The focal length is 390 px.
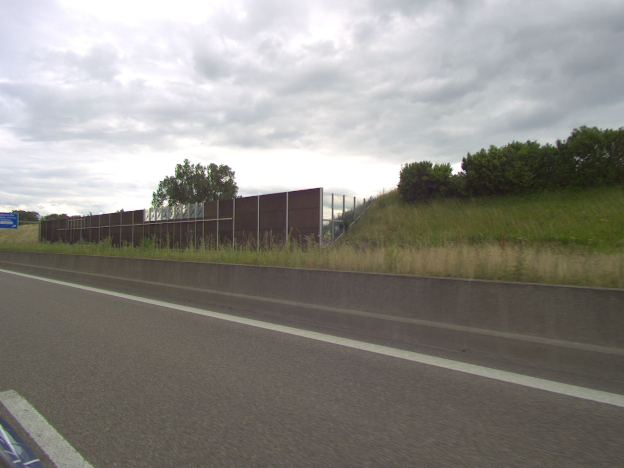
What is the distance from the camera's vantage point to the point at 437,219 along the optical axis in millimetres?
39162

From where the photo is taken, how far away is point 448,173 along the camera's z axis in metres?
42.5

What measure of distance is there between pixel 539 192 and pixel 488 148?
655 cm

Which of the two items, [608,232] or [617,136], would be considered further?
[617,136]

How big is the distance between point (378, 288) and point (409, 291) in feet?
1.69

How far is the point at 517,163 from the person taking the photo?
37.0 meters

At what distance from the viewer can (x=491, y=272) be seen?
5.61 m

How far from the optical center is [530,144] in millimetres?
37517

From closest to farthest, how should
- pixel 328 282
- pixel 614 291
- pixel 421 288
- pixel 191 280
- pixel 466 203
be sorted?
pixel 614 291 < pixel 421 288 < pixel 328 282 < pixel 191 280 < pixel 466 203

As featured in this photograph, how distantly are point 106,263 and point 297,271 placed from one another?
28.2 ft

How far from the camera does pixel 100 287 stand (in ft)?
39.9

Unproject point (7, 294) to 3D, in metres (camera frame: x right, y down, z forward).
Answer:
(-8.59, 1.65, 10.99)

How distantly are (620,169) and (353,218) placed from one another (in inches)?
1038

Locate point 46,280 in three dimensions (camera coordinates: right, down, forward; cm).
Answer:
(-1002, 170, 1472)

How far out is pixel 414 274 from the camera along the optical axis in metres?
6.02

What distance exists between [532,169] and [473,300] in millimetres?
36493

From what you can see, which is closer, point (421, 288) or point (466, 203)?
point (421, 288)

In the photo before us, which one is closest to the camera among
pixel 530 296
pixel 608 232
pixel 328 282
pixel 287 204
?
pixel 530 296

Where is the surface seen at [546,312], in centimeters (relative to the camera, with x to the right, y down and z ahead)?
(270, 88, 450)

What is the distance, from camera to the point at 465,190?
133 feet

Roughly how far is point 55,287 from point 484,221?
33097 mm

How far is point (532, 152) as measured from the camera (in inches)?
1430

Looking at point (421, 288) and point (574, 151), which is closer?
point (421, 288)
